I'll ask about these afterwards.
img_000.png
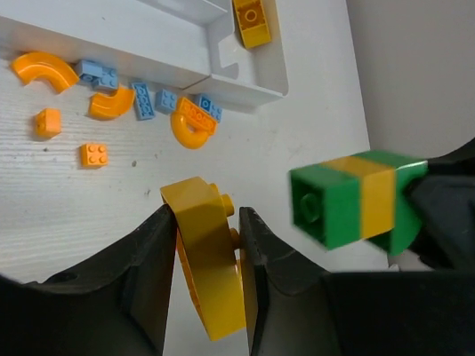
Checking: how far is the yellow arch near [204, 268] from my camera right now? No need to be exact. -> 14 centimetres
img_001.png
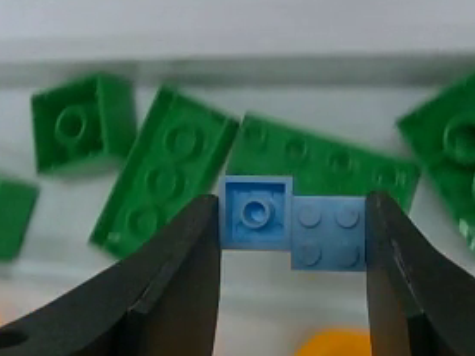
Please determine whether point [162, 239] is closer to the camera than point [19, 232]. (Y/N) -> Y
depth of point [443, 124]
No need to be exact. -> 20 centimetres
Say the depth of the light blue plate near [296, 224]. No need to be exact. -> 15 centimetres
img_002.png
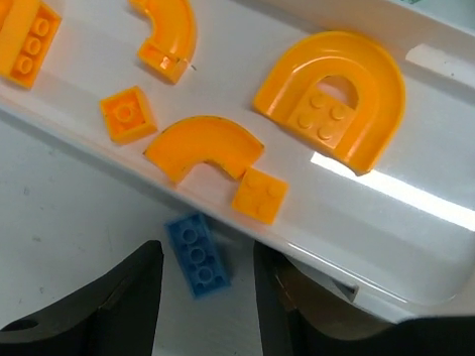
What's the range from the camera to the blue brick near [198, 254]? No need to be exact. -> 15 centimetres
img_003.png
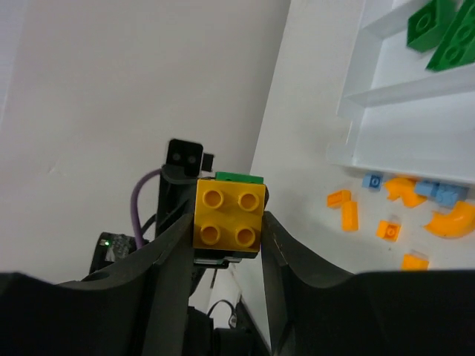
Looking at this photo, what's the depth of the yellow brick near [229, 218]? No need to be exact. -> 13 centimetres
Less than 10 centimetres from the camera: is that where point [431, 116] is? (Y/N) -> N
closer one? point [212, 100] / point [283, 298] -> Point [283, 298]
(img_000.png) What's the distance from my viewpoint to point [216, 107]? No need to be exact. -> 36 centimetres
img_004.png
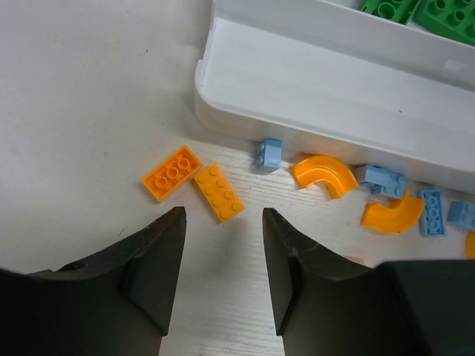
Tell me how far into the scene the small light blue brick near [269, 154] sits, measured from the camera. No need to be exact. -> 17 centimetres
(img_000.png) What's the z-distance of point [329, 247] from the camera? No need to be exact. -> 16 centimetres
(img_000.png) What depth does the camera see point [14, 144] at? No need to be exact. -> 22 centimetres
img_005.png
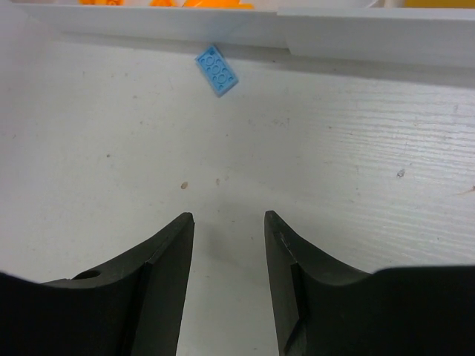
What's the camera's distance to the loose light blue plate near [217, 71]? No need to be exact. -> 19 centimetres
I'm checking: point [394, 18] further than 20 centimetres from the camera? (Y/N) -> N
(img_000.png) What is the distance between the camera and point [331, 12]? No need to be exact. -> 67 centimetres
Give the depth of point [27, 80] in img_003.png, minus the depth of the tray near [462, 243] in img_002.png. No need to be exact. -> 48 centimetres
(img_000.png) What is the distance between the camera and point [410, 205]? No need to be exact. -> 17 centimetres
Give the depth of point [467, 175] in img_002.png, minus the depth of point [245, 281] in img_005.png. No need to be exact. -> -3 centimetres
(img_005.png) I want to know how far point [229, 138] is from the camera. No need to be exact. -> 19 centimetres
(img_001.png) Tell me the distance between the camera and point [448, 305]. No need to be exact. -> 8 centimetres
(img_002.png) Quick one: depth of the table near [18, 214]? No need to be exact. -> 16 centimetres
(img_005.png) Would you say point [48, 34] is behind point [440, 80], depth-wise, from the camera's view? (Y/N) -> Y
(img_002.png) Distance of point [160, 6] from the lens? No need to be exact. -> 15 centimetres
